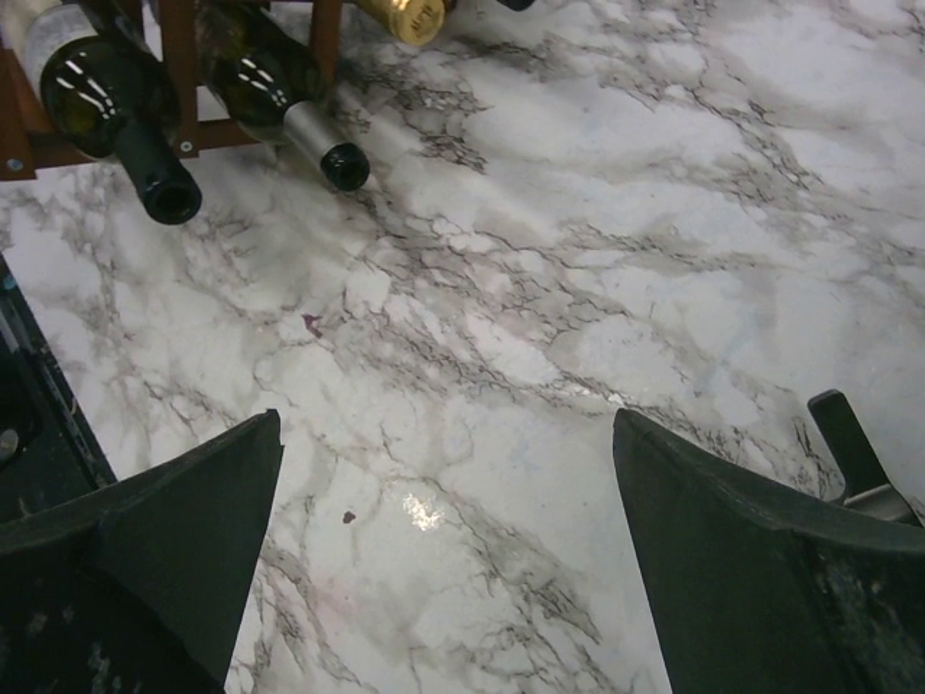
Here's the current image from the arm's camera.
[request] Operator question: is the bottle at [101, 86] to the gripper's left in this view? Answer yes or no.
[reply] yes
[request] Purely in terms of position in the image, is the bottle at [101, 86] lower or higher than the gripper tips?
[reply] higher
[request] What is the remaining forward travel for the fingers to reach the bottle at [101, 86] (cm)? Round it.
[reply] 24 cm
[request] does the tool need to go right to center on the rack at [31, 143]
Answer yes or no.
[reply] no
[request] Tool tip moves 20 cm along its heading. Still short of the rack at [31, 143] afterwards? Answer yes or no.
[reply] yes
